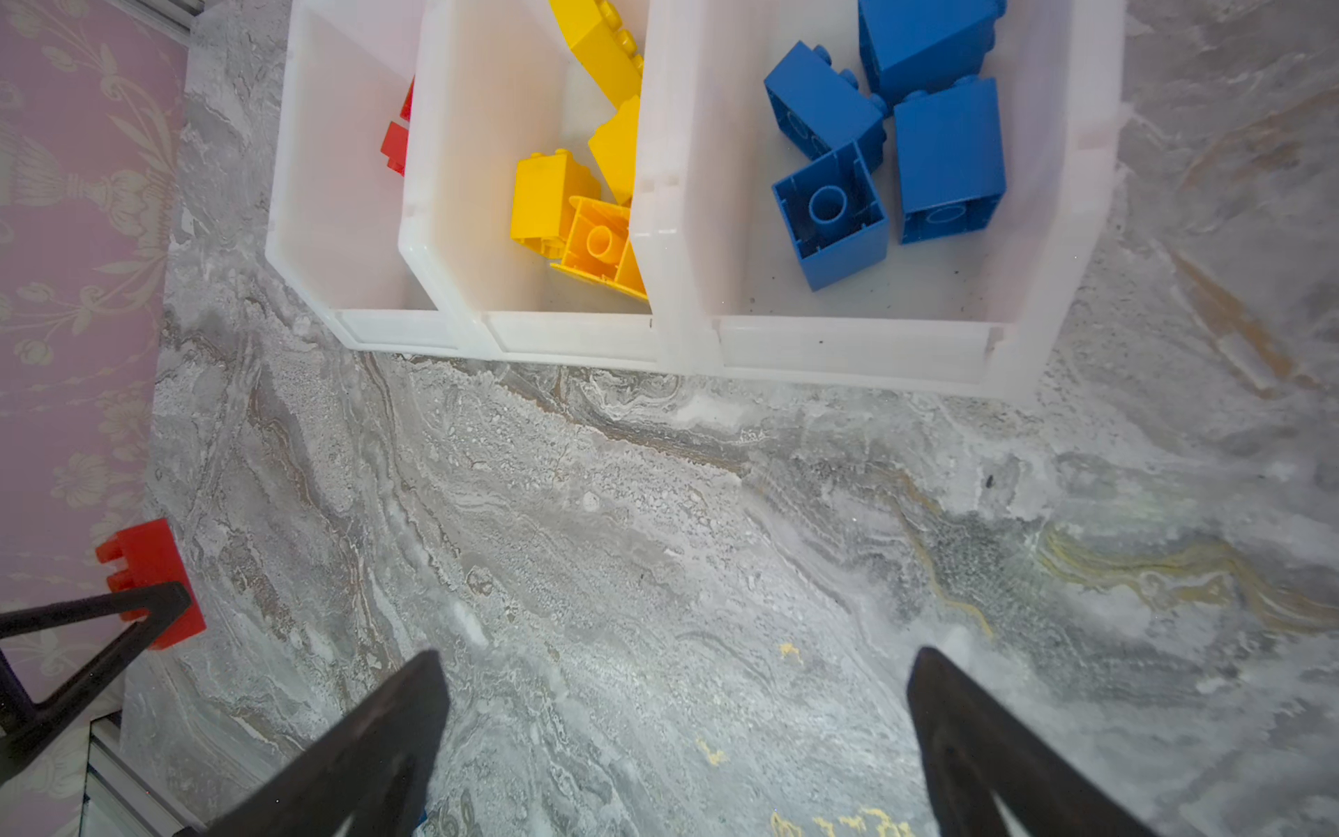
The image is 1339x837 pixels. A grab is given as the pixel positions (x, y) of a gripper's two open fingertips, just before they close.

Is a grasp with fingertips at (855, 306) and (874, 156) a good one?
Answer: Yes

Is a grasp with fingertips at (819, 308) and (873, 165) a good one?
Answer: Yes

